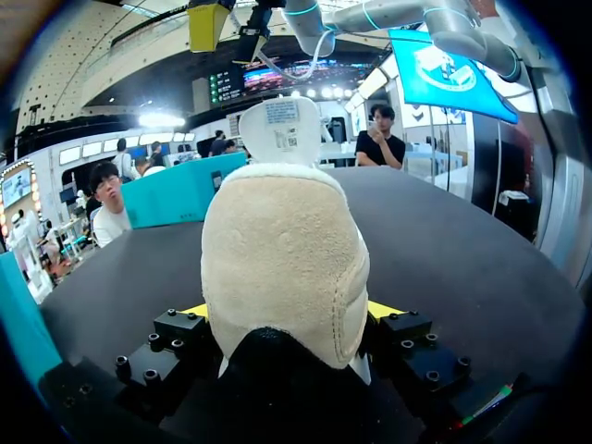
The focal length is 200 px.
Prompt: I want to know how far the surface at <425, 154> is from the camera.
A: 1.0 metres
B: 1.7 metres
Response: B

Prompt: camera distance: the surface at <345, 104> less than the surface at <415, 102>?
A: Yes
B: No
Response: B

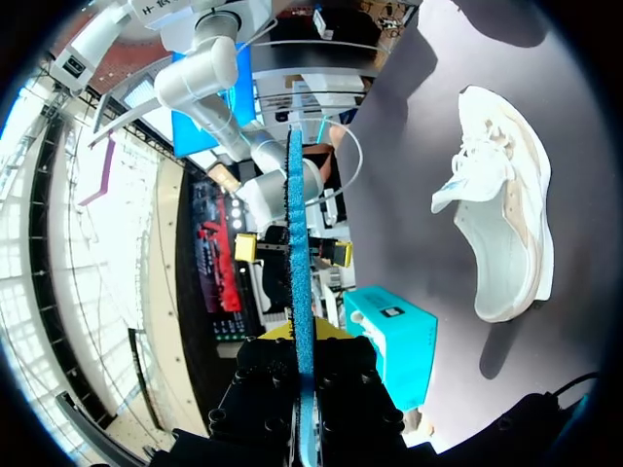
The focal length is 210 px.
Prompt: I want to know how far the surface at <181, 212> is from the camera.
A: 11.3 metres
B: 5.4 metres
C: 23.8 metres
D: 50.2 metres
Response: B

Prompt: camera distance: the surface at <379, 155> less than the surface at <176, 86>?
A: Yes
B: No
Response: B

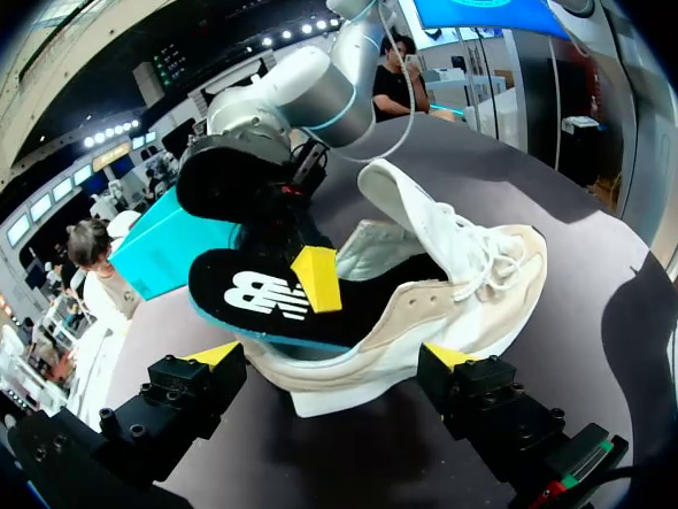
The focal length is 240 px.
Prompt: I want to know how far the surface at <167, 186> is from the camera.
A: 2.0 metres
B: 4.4 metres
Response: B

Prompt: camera distance: the surface at <368, 439> less than the surface at <216, 64>?
A: Yes
B: No
Response: A

